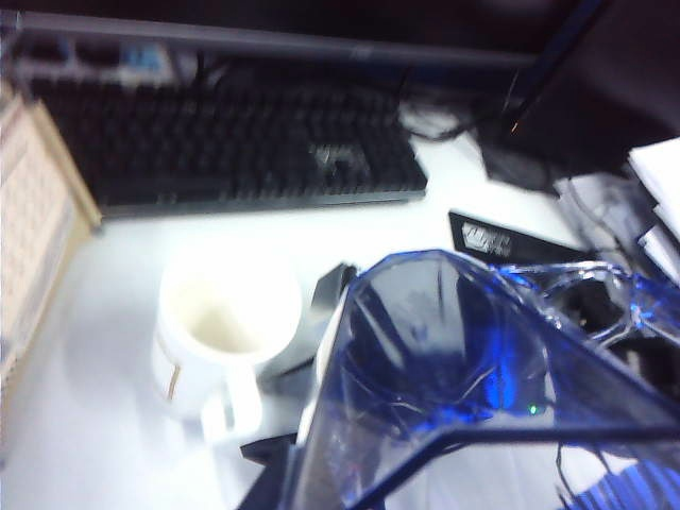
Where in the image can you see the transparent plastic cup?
(457, 372)

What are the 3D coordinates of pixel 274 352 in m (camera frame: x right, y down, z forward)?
(-0.043, 0.056, 0.280)

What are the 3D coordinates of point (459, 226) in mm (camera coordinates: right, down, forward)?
(143, -38, 623)

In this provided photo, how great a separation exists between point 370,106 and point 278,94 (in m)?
0.117

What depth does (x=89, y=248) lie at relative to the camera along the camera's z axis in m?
0.400

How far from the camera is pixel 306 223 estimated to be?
514 millimetres

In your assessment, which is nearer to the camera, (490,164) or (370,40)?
(370,40)

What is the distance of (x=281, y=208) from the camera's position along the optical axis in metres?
0.500

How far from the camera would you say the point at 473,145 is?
75.7 centimetres

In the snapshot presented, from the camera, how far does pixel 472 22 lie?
531 mm

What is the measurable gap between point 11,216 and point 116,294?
112 millimetres

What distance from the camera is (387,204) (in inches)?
23.13

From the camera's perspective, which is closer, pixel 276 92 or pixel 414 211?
pixel 276 92

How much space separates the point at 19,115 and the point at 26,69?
17.9cm

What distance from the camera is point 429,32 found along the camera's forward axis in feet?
1.678

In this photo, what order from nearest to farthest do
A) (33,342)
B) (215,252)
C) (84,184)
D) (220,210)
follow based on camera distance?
(215,252)
(33,342)
(84,184)
(220,210)

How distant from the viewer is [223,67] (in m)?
0.564

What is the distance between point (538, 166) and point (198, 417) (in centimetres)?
65.2
